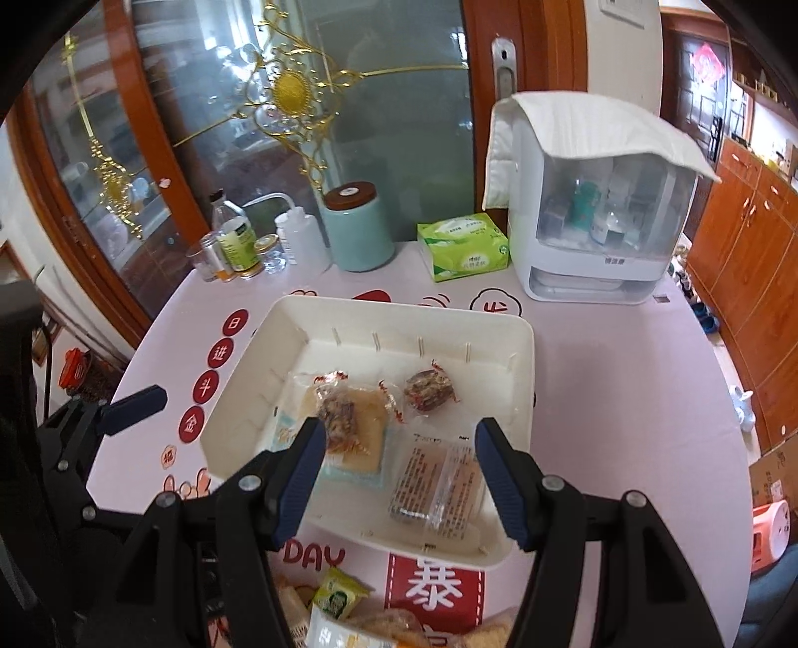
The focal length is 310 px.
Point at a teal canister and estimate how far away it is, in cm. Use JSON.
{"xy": [357, 227], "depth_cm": 45.5}
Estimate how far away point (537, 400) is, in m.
0.335
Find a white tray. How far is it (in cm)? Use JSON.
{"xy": [235, 400], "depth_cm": 31.2}
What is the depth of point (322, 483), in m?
0.303
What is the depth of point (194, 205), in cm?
52.1
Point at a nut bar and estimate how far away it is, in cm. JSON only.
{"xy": [340, 414], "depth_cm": 30.2}
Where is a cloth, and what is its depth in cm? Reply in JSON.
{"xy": [611, 126], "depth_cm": 20.6}
